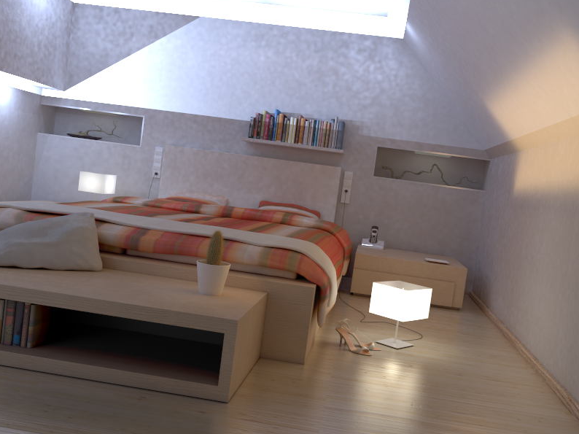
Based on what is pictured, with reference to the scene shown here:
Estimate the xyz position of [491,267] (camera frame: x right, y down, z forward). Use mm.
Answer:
(1580, 394, 5012)

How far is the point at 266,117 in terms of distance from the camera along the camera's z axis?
578cm

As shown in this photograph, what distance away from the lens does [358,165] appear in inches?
232

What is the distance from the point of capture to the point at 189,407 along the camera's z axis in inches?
88.8

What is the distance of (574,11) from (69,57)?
16.4ft

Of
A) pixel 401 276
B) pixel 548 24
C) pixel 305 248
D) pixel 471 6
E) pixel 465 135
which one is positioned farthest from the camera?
pixel 465 135

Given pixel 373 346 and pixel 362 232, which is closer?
pixel 373 346

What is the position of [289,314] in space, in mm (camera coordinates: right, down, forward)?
(-1, 442, 2946)

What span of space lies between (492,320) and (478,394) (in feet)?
6.08

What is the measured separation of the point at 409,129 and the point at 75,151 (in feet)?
10.3

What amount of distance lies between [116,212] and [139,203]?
128cm

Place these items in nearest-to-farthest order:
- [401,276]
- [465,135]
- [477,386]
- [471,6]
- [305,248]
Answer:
[477,386] < [305,248] < [471,6] < [401,276] < [465,135]

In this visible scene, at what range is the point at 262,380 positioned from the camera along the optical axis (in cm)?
265

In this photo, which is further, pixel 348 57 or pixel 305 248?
pixel 348 57

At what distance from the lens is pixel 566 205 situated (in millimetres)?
3252

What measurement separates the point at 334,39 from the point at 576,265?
140 inches

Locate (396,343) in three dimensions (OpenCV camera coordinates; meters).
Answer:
(0.59, 0.70, 3.55)

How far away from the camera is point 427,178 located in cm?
610

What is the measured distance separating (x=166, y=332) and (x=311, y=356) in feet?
2.28

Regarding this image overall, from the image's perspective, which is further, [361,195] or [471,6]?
[361,195]

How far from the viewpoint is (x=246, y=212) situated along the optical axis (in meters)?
4.90

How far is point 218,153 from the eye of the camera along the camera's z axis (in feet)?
19.5

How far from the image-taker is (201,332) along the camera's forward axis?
114 inches
